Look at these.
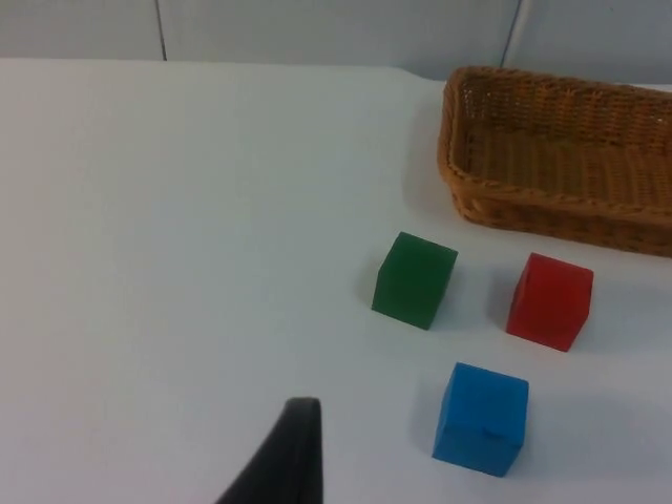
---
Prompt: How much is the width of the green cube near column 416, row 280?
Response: Approximately 51 millimeters

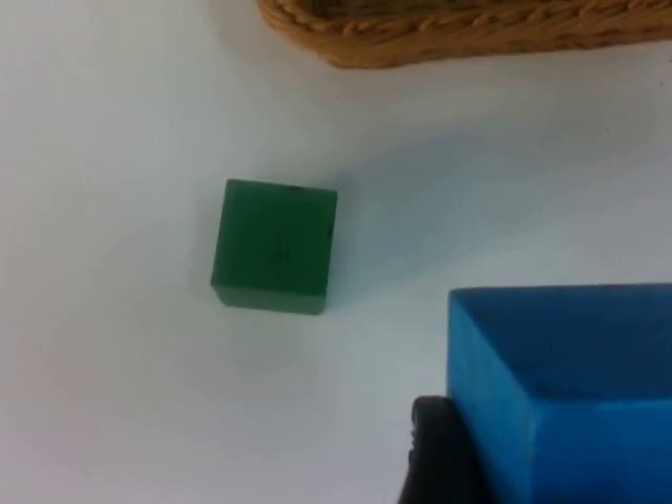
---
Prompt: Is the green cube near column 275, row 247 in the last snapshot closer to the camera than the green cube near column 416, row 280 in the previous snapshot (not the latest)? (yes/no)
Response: Yes

